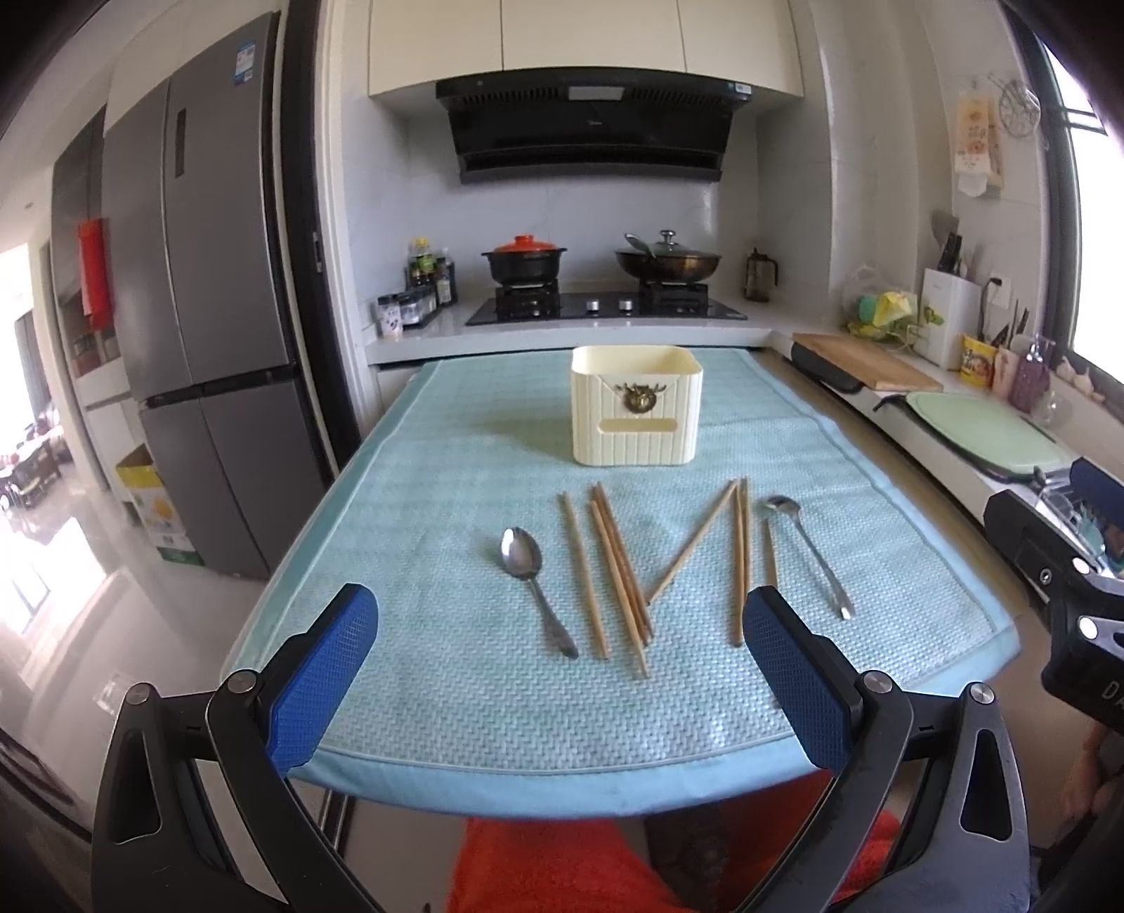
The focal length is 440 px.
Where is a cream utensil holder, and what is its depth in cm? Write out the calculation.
Pixel: (634, 397)
Edges: (571, 405), (699, 405)
Apparent size = 699 - 571 = 128 px
True size ≈ 15.9 cm
Distance = focal length * true size / apparent size = 440 * 15.9 / 128 = 54.7 cm
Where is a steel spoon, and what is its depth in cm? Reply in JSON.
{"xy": [520, 553], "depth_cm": 40.5}
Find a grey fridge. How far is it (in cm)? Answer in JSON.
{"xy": [204, 324], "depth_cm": 87.3}
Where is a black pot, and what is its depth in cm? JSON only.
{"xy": [513, 267], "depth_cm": 113.9}
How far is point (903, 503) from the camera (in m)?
0.44
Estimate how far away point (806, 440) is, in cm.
60.1
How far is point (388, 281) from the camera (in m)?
1.15
